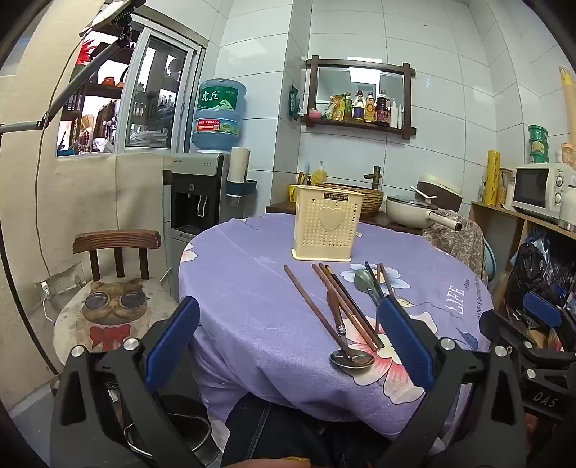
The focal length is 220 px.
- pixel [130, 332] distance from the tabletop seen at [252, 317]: 26.0 centimeters
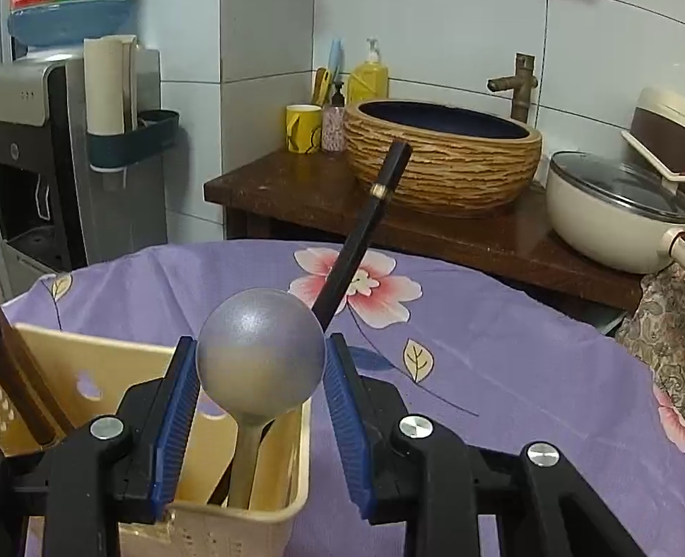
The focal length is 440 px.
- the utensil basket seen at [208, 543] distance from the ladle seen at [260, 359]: 7.6 centimeters
